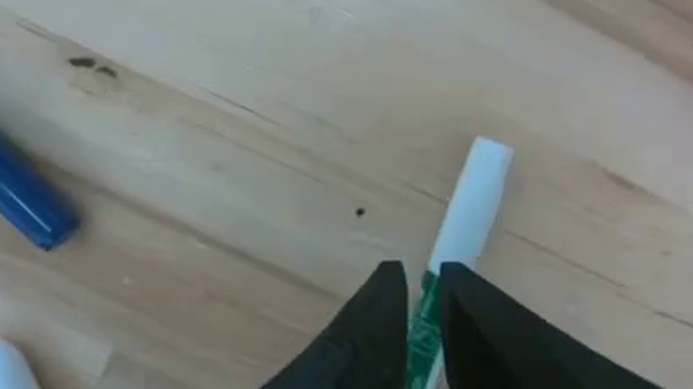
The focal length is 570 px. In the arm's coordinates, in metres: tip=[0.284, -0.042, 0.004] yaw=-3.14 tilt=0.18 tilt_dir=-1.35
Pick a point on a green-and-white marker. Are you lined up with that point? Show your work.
Green-and-white marker: at (479, 191)
Going straight down, the gripper lands at: (416, 253)
Gap right in the picture ≈ 0.012 m
Gap up in the picture ≈ 0.015 m
Picture right, in the arm's axes = (cos(yaw), sin(yaw)) = (cos(-3.14), sin(-3.14)) = (-1.000, -0.002)
Picture up, in the arm's axes = (-sin(yaw), cos(yaw)) = (0.002, -1.000)
Move = gap right * picture right + gap up * picture up = 0.012 * (-1.000, -0.002) + 0.015 * (0.002, -1.000) = (-0.012, -0.015) m
New position = tip + move = (0.284, -0.042) + (-0.012, -0.015) = (0.272, -0.057) m
Length of the move = sqrt((-0.012)^2 + (-0.015)^2) = 0.019 m
Lined up (within 0.02 m)? 0.019 < 0.02, so yes
